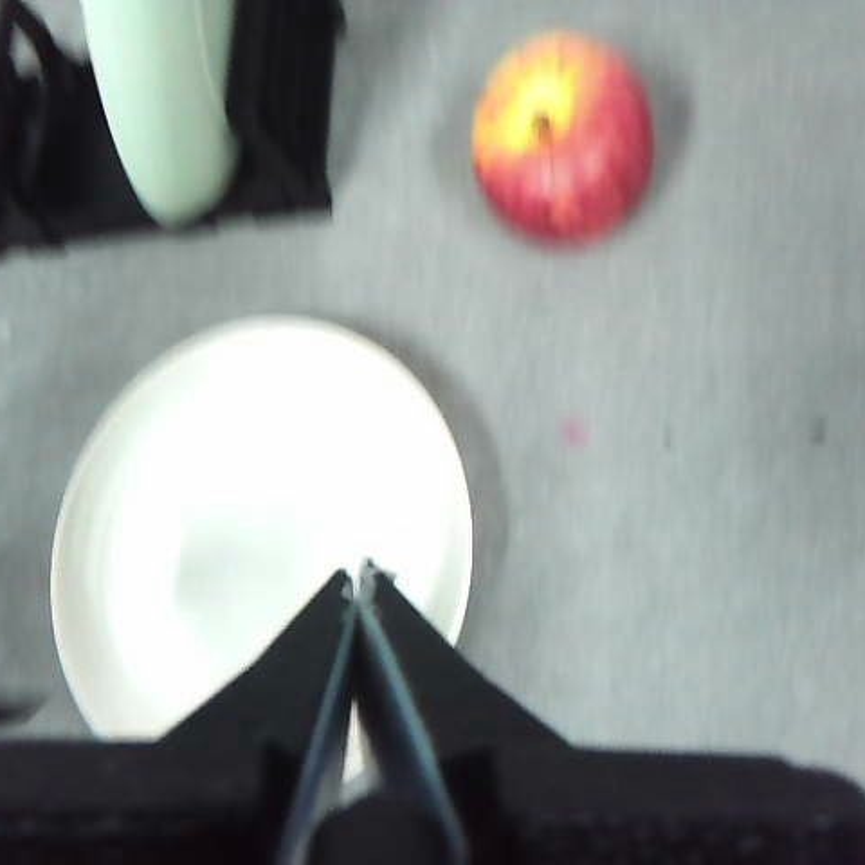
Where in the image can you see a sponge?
I can't find the sponge in this picture.
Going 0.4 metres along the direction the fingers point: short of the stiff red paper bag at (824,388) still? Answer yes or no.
This image doesn't seem to have a stiff red paper bag in it.
